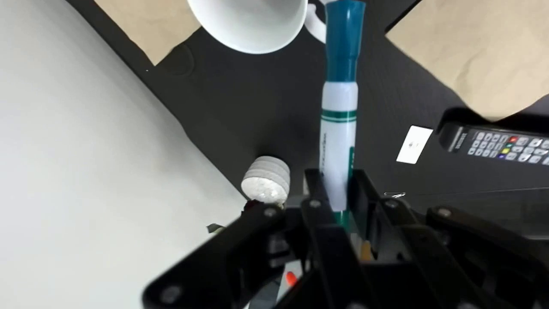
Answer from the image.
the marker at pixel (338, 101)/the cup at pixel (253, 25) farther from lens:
the cup
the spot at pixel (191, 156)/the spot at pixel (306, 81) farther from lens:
the spot at pixel (191, 156)
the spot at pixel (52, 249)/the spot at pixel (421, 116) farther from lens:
the spot at pixel (52, 249)
